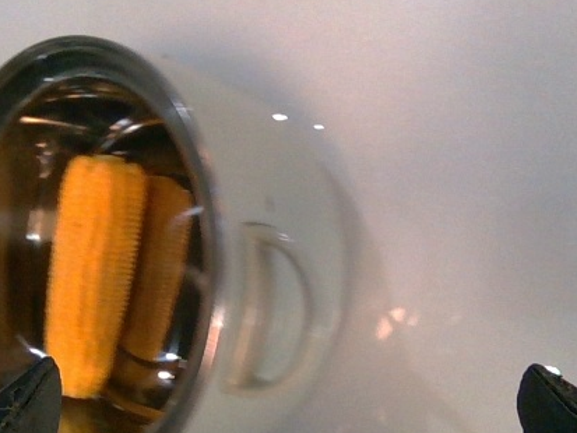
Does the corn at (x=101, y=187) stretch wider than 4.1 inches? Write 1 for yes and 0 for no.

0

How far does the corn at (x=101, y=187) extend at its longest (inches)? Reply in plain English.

Around 5.6 inches long.

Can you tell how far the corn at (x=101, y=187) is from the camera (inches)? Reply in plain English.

The corn at (x=101, y=187) sits about 11.8 inches away.

